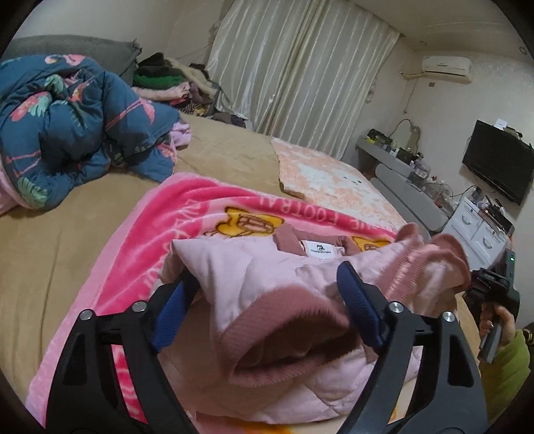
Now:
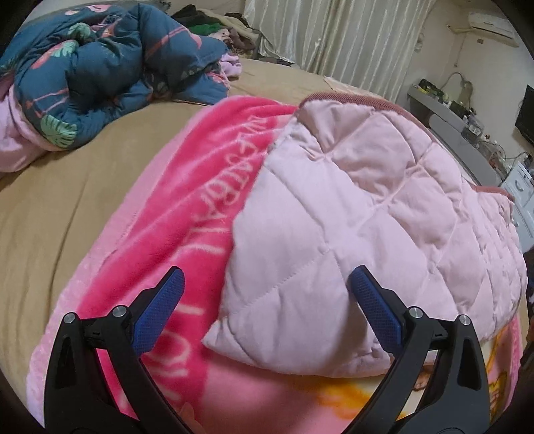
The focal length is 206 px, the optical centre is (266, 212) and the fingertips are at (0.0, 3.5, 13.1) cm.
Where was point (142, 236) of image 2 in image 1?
[106, 307]
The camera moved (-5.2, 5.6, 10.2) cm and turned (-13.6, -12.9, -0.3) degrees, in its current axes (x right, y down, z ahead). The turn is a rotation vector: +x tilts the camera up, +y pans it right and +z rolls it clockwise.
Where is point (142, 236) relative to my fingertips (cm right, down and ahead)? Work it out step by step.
In image 1: (106, 307)
Lens distortion: too large to triangulate
Estimated depth ≈ 18.2 cm
Right of the camera ≈ -12.8 cm
Down from the camera ≈ 2.5 cm
From the fingertips = (right, down, depth) - fingertips = (-12.8, 2.5, 18.2) - (0.0, 3.5, 13.1) = (-12.8, -1.0, 5.1) cm
Between the fingers? no
